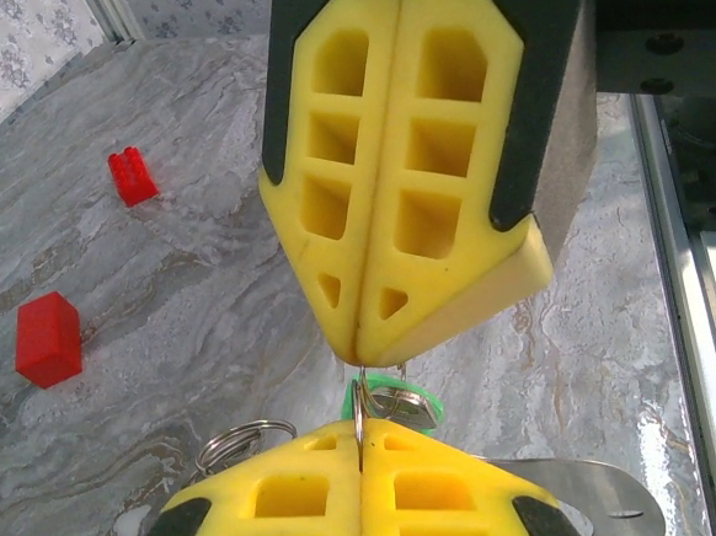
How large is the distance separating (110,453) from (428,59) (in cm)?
31.5

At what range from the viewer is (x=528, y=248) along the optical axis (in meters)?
0.070

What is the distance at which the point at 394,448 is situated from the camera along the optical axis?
0.081 m

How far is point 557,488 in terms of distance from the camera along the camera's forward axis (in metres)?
0.249

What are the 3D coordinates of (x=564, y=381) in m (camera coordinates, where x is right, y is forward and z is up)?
(0.120, 0.280, -0.066)

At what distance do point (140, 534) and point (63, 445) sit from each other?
87 mm

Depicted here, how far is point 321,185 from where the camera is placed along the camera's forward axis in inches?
3.36

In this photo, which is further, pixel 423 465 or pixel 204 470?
pixel 204 470

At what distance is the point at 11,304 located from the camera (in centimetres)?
39.4

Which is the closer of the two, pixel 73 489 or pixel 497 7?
pixel 497 7

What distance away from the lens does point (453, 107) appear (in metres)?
0.070

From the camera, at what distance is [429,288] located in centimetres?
7.6

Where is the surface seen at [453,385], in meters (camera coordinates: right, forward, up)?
(0.057, 0.290, -0.070)

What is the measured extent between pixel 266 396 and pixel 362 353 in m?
0.237

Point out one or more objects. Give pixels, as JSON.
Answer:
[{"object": "silvery split ring", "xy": [240, 438]}, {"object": "flat metal blade", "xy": [593, 494]}]

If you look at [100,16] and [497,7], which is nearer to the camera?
[497,7]

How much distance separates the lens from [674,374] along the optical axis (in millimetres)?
273

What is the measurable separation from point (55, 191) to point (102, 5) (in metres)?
0.424
